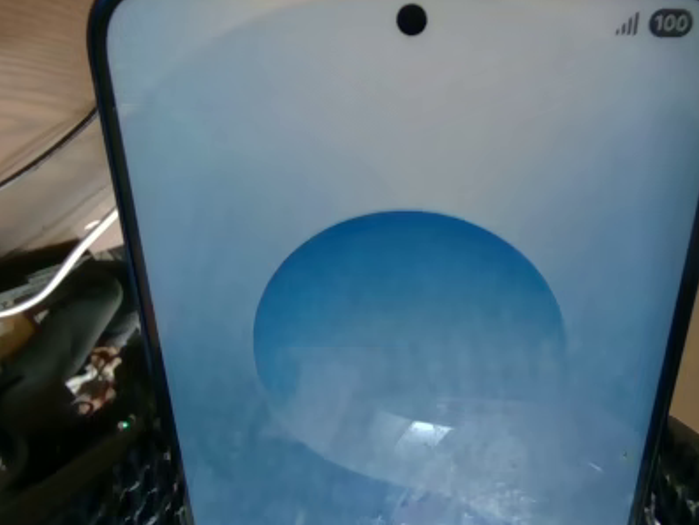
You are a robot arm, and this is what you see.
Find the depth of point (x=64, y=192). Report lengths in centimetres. 49.3 centimetres
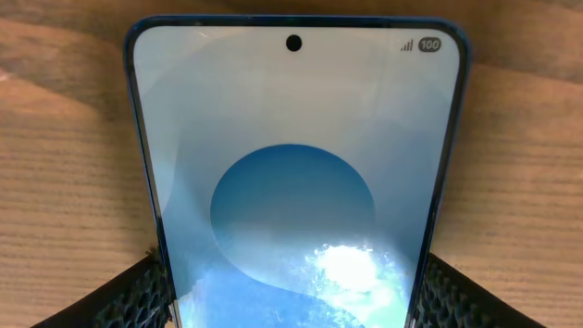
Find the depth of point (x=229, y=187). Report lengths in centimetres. 7.7 centimetres
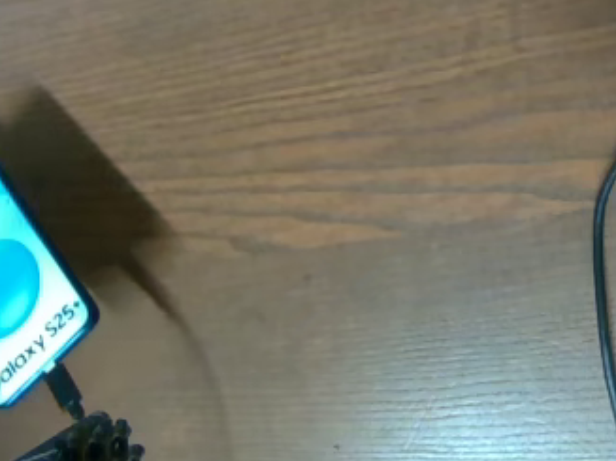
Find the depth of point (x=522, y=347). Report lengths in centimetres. 29.4 centimetres
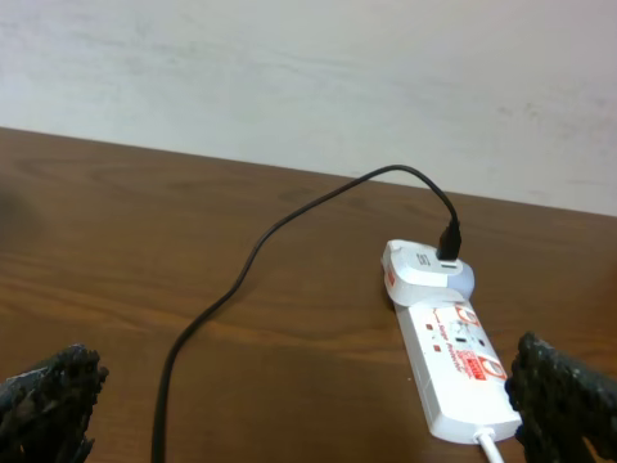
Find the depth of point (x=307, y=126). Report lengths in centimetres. 58.9 centimetres
